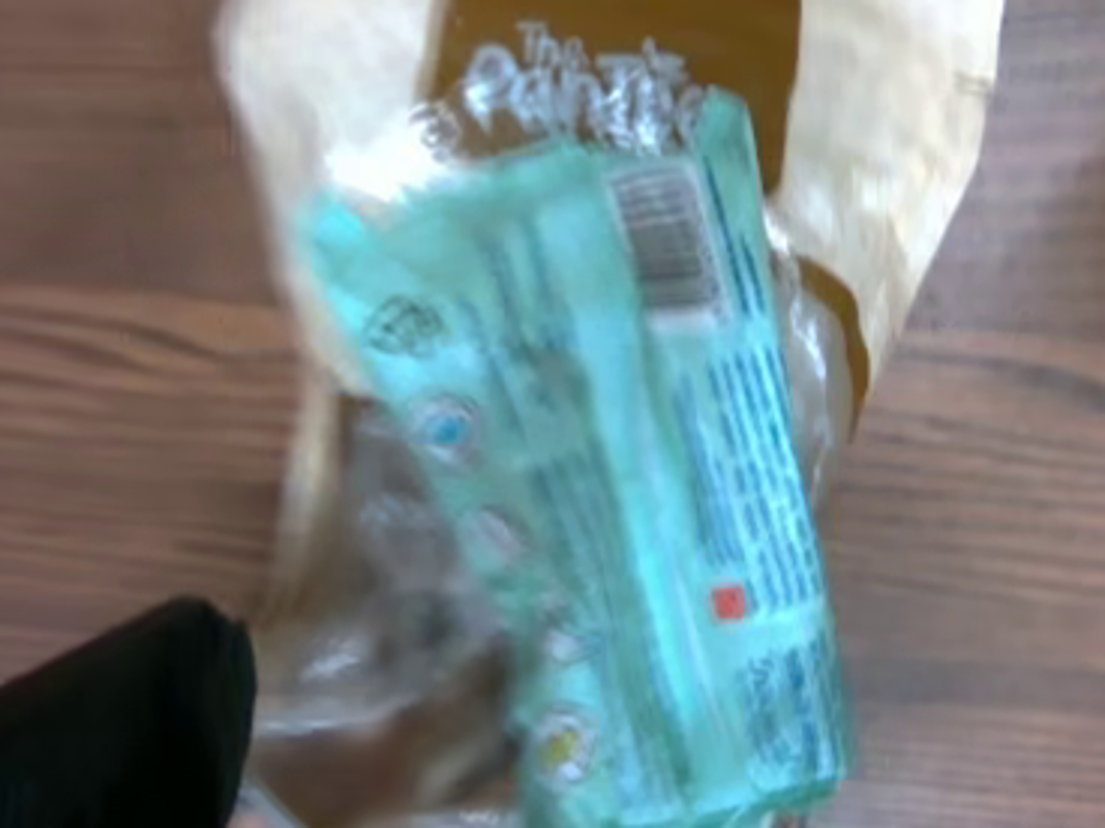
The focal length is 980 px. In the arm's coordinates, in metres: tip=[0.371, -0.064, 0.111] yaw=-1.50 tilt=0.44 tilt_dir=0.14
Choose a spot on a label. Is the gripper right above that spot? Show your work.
Label: at (554, 292)
Spot straight below the gripper: (705, 521)
Offset right in the image ~ -0.025 m
Offset up in the image ~ 0.036 m
Image right, in the arm's axes = (cos(yaw), sin(yaw)) = (cos(-1.50), sin(-1.50)) = (0.071, -0.997)
Image up, in the arm's axes = (-sin(yaw), cos(yaw)) = (0.997, 0.071)
Move = offset right * image right + offset up * image up = -0.025 * (0.071, -0.997) + 0.036 * (0.997, 0.071) = (0.034, 0.027) m
New position = tip + move = (0.371, -0.064) + (0.034, 0.027) = (0.405, -0.037) m
Length of the move = sqrt(0.034**2 + 0.027**2) = 0.043 m
Lined up (within 0.02 m)? 0.043 >= 0.02, so no
